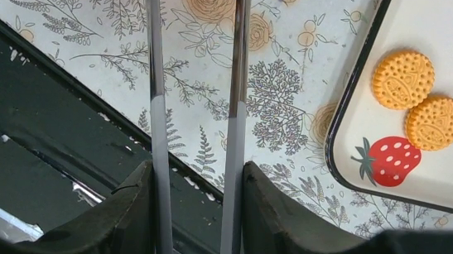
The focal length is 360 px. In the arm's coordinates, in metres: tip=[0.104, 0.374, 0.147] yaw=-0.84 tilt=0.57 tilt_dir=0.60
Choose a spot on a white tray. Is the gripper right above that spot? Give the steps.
White tray: at (452, 170)
Spot straight below the gripper: (188, 93)
Offset right in the picture: about 0.240 m
Offset up in the picture: about -0.078 m
Picture right, in the arm's axes = (cos(yaw), sin(yaw)) = (cos(-0.84), sin(-0.84)) = (0.667, -0.745)
Picture up, in the arm's axes = (-sin(yaw), cos(yaw)) = (0.745, 0.667)
Move = offset right * picture right + offset up * picture up = 0.240 * (0.667, -0.745) + (-0.078) * (0.745, 0.667) = (0.102, -0.231) m
New position = tip + move = (0.104, 0.374) + (0.102, -0.231) = (0.206, 0.143) m
Length of the move = sqrt(0.102^2 + (-0.231)^2) = 0.253 m
Lined up (within 0.02 m)? 0.253 >= 0.02, so no
